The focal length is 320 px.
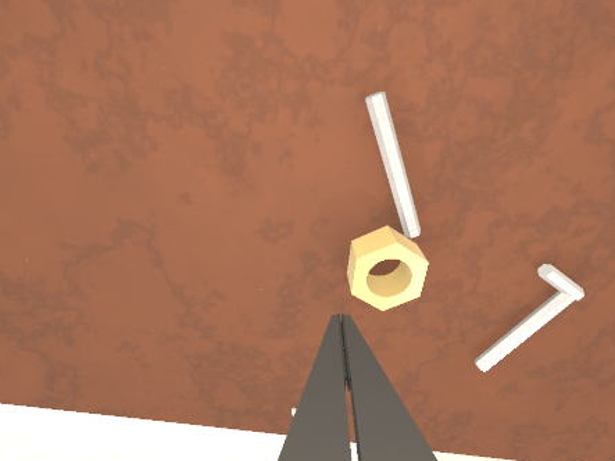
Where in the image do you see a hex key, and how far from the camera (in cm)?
(535,317), 20.3 cm

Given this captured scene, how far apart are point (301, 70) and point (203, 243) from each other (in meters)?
0.105

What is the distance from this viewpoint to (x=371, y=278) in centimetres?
18.9

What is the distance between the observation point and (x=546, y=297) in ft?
0.666

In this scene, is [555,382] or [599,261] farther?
[555,382]

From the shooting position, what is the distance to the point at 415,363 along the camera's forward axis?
0.228 m

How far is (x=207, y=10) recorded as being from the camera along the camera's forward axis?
13.3cm

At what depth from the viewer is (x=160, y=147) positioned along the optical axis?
6.25 inches

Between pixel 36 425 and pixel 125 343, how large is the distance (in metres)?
1.503

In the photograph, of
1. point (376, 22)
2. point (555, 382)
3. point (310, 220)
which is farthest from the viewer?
point (555, 382)

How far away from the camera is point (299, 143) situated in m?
0.158

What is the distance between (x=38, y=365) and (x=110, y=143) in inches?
6.74

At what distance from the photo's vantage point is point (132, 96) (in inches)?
5.84

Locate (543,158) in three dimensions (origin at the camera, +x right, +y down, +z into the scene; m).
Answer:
(0.124, -0.038, 0.162)

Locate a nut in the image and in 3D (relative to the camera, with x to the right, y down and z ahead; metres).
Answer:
(389, 283), at (0.048, 0.031, 0.185)

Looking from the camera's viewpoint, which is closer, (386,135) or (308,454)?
(308,454)

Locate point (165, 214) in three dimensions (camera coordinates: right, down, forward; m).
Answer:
(-0.076, -0.009, 0.175)

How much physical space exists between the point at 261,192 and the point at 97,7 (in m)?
0.101

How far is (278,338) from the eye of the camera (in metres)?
0.216
